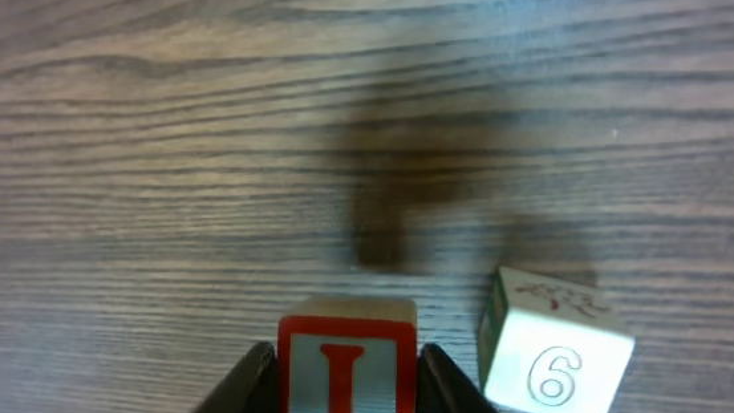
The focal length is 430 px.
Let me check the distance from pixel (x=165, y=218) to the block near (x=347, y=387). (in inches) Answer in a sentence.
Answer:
That's roughly 4.2 inches.
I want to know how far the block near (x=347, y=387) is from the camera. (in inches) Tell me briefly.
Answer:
Looks like 3.3 inches.
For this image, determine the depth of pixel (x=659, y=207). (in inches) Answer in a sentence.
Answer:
It's roughly 4.9 inches from the lens.
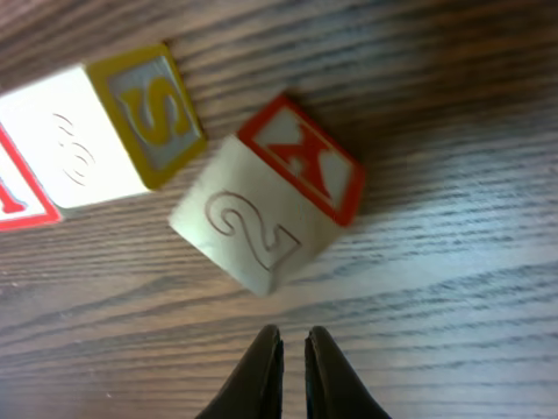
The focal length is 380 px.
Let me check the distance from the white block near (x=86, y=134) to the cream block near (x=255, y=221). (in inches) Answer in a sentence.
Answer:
That's roughly 1.6 inches.
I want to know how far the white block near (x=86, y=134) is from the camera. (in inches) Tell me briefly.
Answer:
Looks like 3.2 inches.
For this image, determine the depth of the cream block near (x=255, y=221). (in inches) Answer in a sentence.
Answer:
It's roughly 3.1 inches from the lens.
